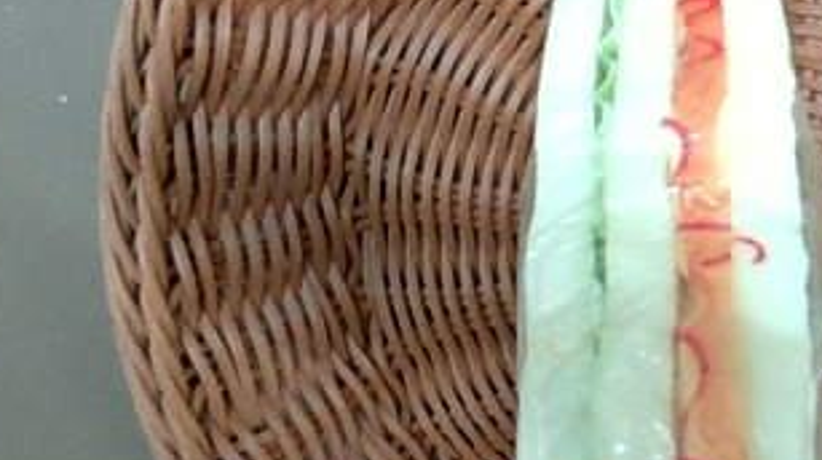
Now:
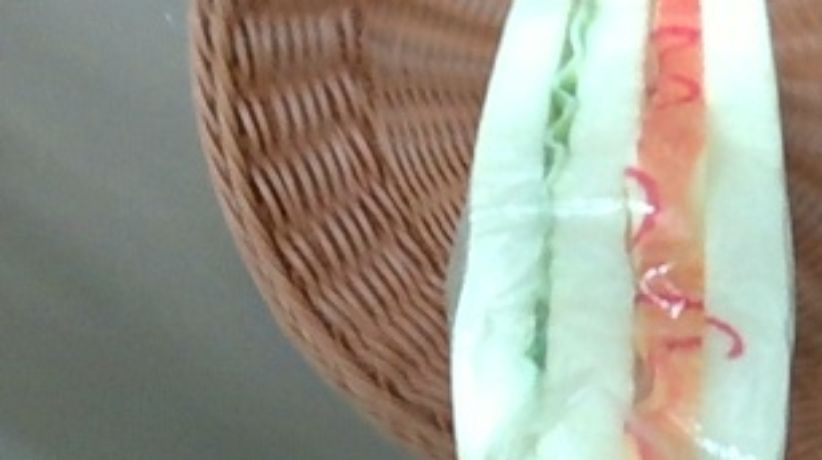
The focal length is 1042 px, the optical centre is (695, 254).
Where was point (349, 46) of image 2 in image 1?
[335, 156]
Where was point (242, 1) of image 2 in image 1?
[189, 85]
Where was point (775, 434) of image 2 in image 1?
moved
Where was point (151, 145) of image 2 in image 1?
[19, 275]
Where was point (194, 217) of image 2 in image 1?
[75, 379]
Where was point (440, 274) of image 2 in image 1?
out of view
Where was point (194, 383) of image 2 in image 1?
out of view
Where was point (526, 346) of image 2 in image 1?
moved
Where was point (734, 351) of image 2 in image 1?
moved
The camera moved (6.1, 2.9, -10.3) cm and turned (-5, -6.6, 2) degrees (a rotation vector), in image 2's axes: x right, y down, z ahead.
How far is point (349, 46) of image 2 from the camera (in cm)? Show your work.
Same point in image 1: (335, 156)
Lens distortion: small
With the camera's turn undone = (335, 156) rotated by (5, 6.6, -2) degrees = (457, 78)
Disparity in x = 457 - 349 = 108 px
Pixels from centre = 457 - 695 = -238 px
Depth = (focal length · move right - pixels from centre · move ahead) / disparity = (1042 · 6.1 - (-238) · (-10.3)) / 108 = (6356.2 - 2451.4) / 108 = 3904.8 / 108 = 36.2 cm
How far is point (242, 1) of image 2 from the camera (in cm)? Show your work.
Same point in image 1: (189, 85)
Lens distortion: small
With the camera's turn undone = (189, 85) rotated by (5, 6.6, -2) degrees = (316, 16)
Disparity in x = 316 - 242 = 74 px
Pixels from centre = 316 - 695 = -379 px
Depth = (focal length · move right - pixels from centre · move ahead) / disparity = (1042 · 6.1 - (-379) · (-10.3)) / 74 = (6356.2 - 3903.7) / 74 = 2452.5 / 74 = 33.1 cm
